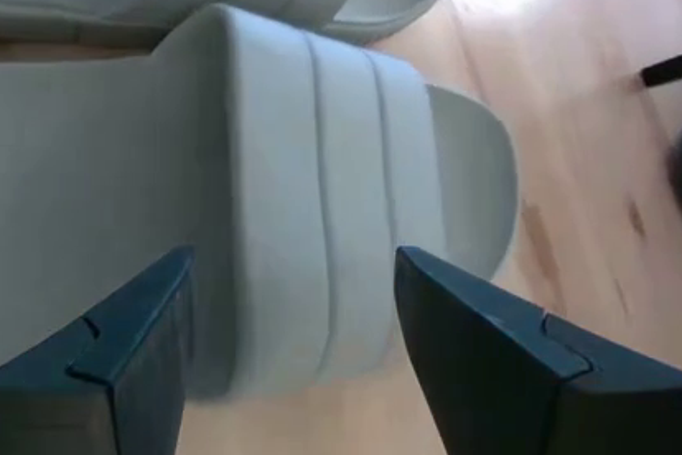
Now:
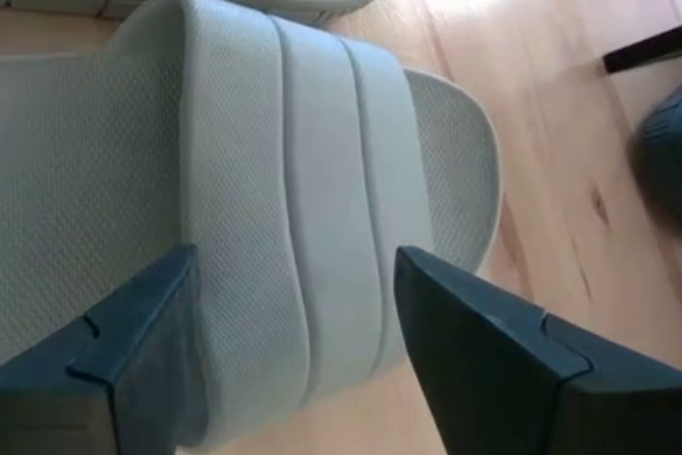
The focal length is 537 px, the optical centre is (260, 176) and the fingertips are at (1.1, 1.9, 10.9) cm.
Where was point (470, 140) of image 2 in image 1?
[490, 153]
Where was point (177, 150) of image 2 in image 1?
[219, 157]
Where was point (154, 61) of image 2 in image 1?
[198, 72]
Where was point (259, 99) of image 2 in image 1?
[292, 109]
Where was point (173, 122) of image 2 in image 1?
[216, 131]
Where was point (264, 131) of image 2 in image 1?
[297, 139]
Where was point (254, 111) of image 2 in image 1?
[287, 119]
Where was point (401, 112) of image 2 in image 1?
[418, 123]
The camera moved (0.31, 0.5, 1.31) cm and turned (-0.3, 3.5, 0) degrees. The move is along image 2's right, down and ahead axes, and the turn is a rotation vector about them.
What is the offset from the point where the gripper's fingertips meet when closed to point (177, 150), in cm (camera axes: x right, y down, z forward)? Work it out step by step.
In image 1: (219, 157)
Lens distortion: small
Without the rotation = (219, 157) rotated by (0.3, -3.5, 0) degrees = (186, 154)
Parallax in x = 186 - 177 = 9 px, too small to triangulate
Depth ~ 13.0 cm
Right of the camera = (x - centre x) * depth / focal length = (177 - 260) * 13.0 / 537 = -2.0 cm
Down from the camera = (y - centre y) * depth / focal length = (150 - 176) * 13.0 / 537 = -0.6 cm
From the fingertips = (right, down, depth) - fingertips = (-2.0, -0.6, 13.0) - (1.1, 1.9, 10.9) = (-3.1, -2.5, 2.1) cm
Between the fingers? no
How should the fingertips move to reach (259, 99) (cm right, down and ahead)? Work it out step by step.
In image 1: (292, 109)
Lens distortion: small
Without the rotation = (292, 109) rotated by (0.3, -3.5, 0) degrees = (259, 106)
Parallax in y = 106 - 99 = 7 px, too small to triangulate
Depth ~ 11.8 cm
Right of the camera = (x - centre x) * depth / focal length = (259 - 260) * 11.8 / 537 = 0.0 cm
Down from the camera = (y - centre y) * depth / focal length = (99 - 176) * 11.8 / 537 = -1.7 cm
From the fingertips = (right, down, depth) - fingertips = (0.0, -1.7, 11.8) - (1.1, 1.9, 10.9) = (-1.1, -3.6, 0.9) cm
Between the fingers? no
